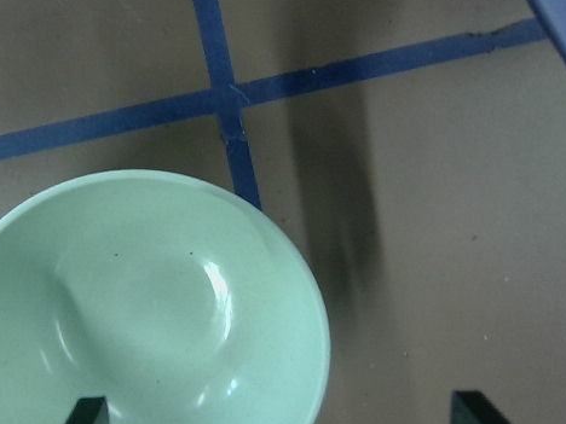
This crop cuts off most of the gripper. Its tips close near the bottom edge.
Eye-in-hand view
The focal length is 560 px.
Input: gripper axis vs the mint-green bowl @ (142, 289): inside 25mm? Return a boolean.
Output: False
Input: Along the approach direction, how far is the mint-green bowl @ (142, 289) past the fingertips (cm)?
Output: The mint-green bowl @ (142, 289) is 8.2cm ahead.
